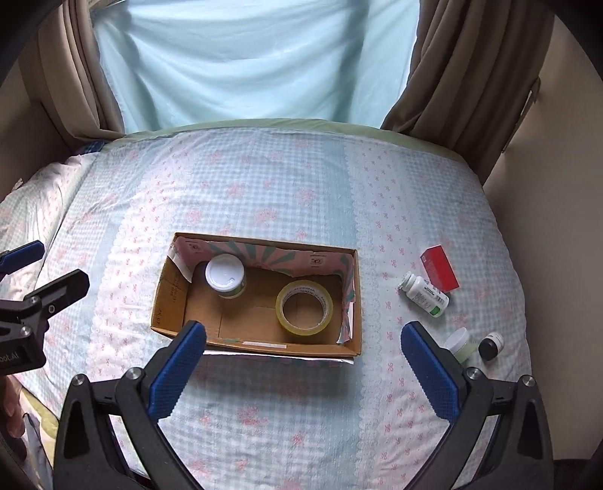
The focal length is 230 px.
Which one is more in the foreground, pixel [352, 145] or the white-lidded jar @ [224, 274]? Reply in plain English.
The white-lidded jar @ [224, 274].
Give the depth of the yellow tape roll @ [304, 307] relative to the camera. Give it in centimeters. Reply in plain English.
The depth is 40.8 cm.
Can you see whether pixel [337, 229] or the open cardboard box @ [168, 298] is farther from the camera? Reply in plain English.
Pixel [337, 229] is more distant.
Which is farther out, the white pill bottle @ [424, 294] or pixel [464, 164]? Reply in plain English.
Farther: pixel [464, 164]
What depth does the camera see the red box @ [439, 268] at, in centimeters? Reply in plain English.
41.5 cm from the camera.
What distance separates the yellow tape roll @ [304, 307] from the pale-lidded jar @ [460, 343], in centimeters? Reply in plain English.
roughly 30.2 cm
